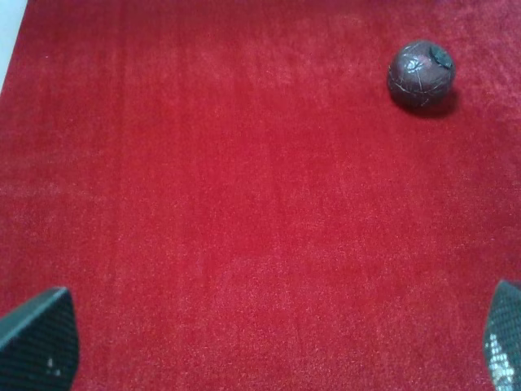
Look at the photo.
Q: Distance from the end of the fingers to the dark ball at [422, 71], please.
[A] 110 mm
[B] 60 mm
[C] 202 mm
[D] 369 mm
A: D
